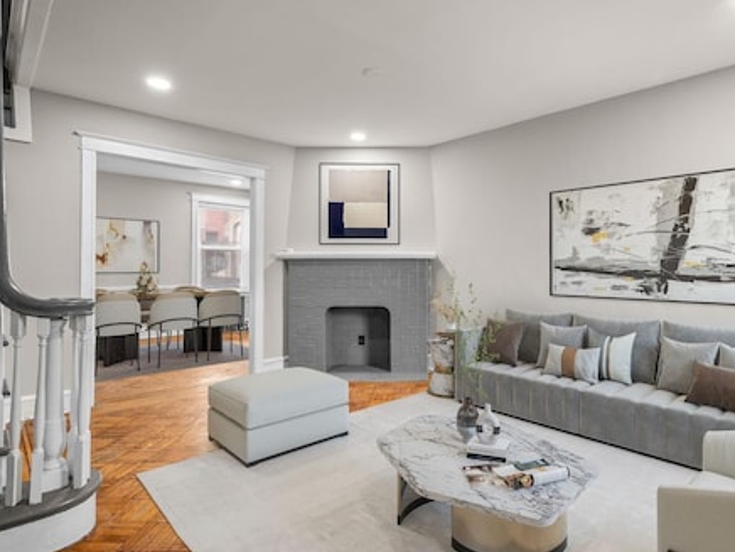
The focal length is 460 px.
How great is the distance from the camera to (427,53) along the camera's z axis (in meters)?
3.14

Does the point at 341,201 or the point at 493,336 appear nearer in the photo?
the point at 493,336

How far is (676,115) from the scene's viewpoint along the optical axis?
343cm

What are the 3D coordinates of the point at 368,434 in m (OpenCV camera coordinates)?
(0.03, 1.19, 3.56)

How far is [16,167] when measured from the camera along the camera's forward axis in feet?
13.2

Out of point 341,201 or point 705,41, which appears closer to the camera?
point 705,41

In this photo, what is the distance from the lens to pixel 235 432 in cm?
319

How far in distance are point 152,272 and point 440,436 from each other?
284 inches

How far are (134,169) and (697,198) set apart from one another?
7.79 metres

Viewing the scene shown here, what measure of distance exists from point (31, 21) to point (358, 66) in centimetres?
196

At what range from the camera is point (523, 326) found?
13.8 feet

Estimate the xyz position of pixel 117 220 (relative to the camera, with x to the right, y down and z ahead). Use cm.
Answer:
(-408, -93, 817)

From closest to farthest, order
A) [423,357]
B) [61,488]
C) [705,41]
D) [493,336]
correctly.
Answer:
[61,488]
[705,41]
[493,336]
[423,357]

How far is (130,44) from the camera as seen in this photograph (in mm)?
3210

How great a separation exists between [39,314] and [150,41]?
1.96 meters

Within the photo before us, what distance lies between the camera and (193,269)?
8.93 m

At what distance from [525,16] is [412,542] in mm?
2879

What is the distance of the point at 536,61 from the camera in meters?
3.19

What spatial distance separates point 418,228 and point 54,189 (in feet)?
11.7

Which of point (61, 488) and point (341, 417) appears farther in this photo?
point (341, 417)

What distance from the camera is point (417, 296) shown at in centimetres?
548

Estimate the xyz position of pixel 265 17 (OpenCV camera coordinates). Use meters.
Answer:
(-0.59, -1.54, 2.80)

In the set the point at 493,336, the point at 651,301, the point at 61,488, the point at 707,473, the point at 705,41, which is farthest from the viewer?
the point at 493,336
